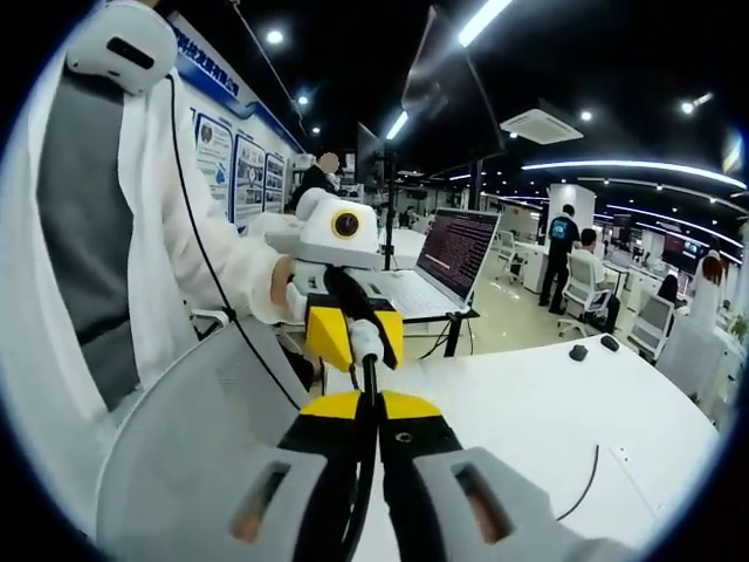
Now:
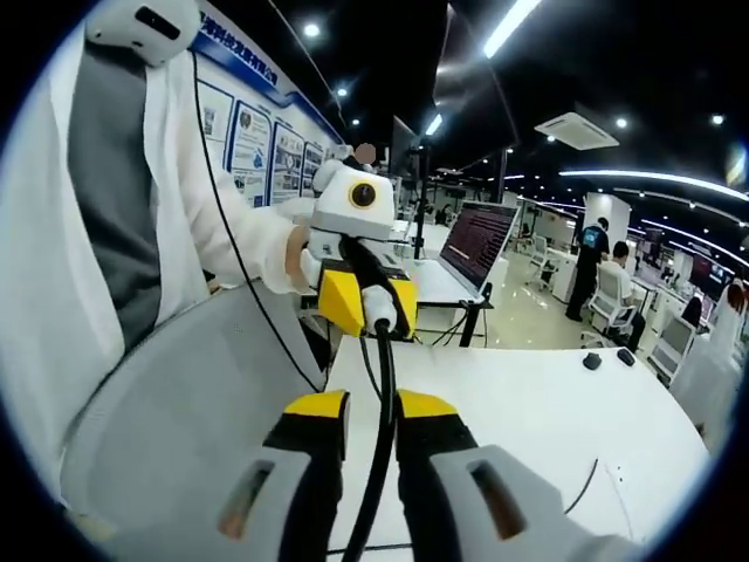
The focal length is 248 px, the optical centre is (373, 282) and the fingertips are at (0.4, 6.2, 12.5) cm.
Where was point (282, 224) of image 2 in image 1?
[268, 255]
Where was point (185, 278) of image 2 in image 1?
[164, 315]
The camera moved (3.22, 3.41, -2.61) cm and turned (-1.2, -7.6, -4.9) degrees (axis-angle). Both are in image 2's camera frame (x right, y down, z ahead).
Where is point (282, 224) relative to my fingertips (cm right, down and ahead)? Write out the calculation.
Match in image 1: (268, 255)
Lens distortion: too large to triangulate
Depth: about 31.0 cm
Right of the camera: about -12.2 cm
Down from the camera: about -7.8 cm
From the fingertips = (right, down, depth) - fingertips = (-12.2, -7.8, 31.0) - (0.4, 6.2, 12.5) = (-12.6, -14.0, 18.5) cm
Between the fingers? no
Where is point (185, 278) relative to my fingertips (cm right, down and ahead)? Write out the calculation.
Match in image 1: (164, 315)
Lens distortion: too large to triangulate
Depth: about 23.5 cm
Right of the camera: about -22.7 cm
Down from the camera: about -0.5 cm
From the fingertips = (right, down, depth) - fingertips = (-22.7, -0.5, 23.5) - (0.4, 6.2, 12.5) = (-23.1, -6.7, 11.0) cm
Between the fingers? no
